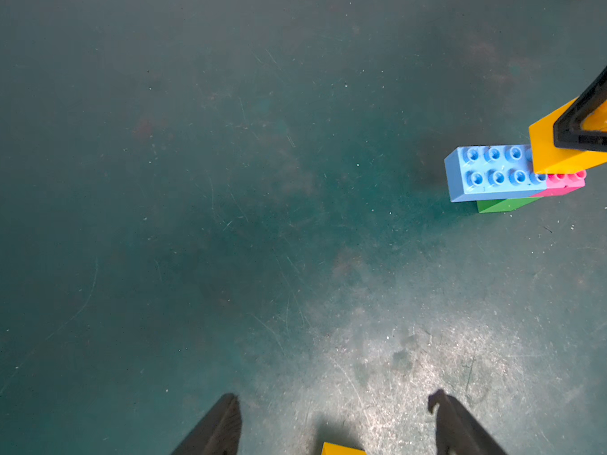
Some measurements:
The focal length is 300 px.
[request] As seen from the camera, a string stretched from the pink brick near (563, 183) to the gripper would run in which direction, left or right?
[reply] left
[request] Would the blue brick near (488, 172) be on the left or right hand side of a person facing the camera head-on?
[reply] left
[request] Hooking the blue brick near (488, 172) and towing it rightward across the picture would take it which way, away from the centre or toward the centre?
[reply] away from the centre
